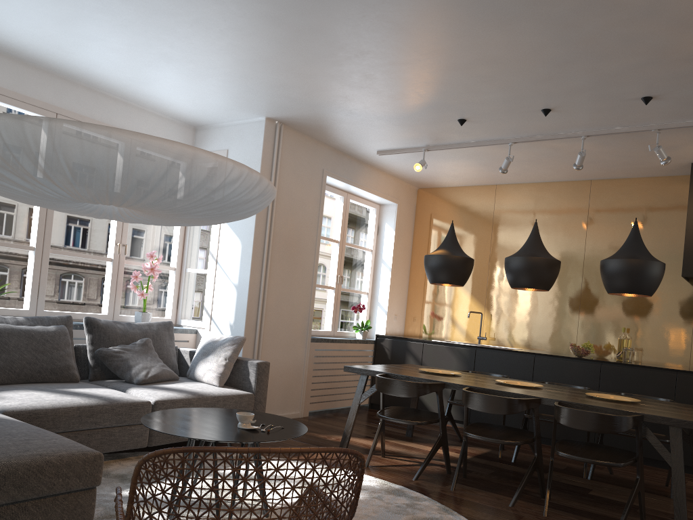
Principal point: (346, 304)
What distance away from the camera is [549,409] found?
5.87 m

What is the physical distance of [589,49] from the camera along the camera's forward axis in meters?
3.54

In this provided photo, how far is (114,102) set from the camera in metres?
5.22

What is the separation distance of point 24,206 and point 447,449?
171ft

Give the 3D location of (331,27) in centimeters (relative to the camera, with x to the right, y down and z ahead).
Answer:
(-9, -166, 358)

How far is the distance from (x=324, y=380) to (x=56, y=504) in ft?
13.3

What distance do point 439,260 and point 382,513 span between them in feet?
7.14

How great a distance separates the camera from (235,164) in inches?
91.3

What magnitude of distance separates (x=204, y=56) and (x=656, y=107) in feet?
10.6

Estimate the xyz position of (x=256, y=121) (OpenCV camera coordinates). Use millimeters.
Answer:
(-825, -1674, 5463)

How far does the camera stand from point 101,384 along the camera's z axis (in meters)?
4.35

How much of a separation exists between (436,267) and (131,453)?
8.71ft

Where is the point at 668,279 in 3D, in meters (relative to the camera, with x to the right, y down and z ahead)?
(3.21, -0.25, 5.97)

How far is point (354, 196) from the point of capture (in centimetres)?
698

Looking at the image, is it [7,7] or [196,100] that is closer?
[7,7]

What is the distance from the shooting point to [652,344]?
19.7 feet

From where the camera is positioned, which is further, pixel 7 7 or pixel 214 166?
pixel 7 7

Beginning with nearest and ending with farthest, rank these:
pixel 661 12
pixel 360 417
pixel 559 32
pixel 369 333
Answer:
pixel 661 12, pixel 559 32, pixel 360 417, pixel 369 333

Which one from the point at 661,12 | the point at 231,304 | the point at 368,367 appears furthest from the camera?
the point at 231,304

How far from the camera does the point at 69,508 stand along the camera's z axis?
246cm

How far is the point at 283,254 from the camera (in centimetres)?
572

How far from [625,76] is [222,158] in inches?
115

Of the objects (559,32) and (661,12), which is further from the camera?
(559,32)
